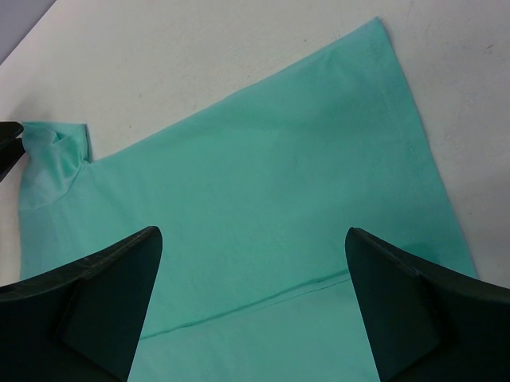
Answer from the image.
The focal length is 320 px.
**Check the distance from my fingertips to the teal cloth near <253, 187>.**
5.4 inches

